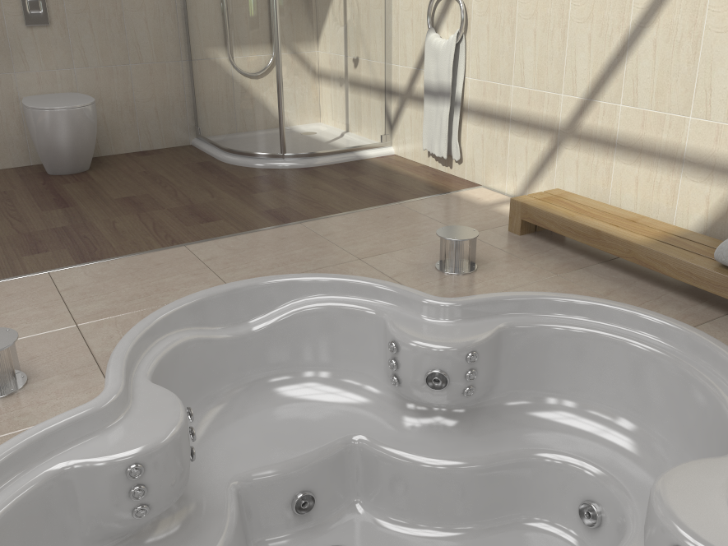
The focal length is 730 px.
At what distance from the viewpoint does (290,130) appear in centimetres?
389

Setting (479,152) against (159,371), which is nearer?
(159,371)

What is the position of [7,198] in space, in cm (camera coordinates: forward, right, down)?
(346, -169, -35)

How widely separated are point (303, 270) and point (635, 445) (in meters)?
1.22

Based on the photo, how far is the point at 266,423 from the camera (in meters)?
2.41

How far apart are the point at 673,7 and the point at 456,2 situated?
3.96 feet

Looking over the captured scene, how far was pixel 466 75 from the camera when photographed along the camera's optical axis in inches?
138

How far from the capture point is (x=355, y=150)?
4080mm

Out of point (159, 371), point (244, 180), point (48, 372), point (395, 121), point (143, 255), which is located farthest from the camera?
point (395, 121)

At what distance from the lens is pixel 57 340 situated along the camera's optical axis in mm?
2122

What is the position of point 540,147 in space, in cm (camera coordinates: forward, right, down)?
(318, 77, -55)

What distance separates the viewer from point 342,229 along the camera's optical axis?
3001 millimetres

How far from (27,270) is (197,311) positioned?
2.40 ft

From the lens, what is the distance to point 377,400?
247 cm

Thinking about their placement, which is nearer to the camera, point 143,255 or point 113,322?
point 113,322

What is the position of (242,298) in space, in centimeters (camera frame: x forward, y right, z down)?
(245, -41, 9)

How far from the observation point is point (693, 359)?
207cm

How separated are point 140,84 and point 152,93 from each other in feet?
0.28

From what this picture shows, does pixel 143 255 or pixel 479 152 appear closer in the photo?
pixel 143 255

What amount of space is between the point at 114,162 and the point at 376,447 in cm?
257

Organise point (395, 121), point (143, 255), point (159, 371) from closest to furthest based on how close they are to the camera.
1. point (159, 371)
2. point (143, 255)
3. point (395, 121)

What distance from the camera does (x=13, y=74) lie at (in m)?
3.85

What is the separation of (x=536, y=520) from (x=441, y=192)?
1.65 m
